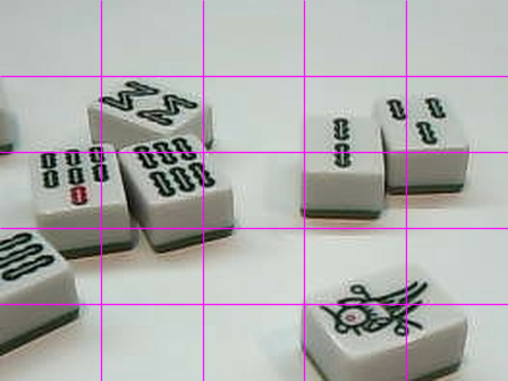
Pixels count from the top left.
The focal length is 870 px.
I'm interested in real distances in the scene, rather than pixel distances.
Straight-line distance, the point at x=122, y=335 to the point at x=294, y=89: 18.3 centimeters.
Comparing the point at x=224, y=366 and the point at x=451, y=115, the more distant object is the point at x=451, y=115.
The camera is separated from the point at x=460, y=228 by 33.8 centimeters.
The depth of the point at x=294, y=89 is 43.2 centimeters.
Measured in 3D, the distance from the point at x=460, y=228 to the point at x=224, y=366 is 11.6 centimeters.
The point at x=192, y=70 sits 45.0 centimeters from the camera.
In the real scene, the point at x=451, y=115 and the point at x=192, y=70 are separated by 14.4 centimeters, point to point.
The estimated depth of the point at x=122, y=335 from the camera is 29.0 centimeters.
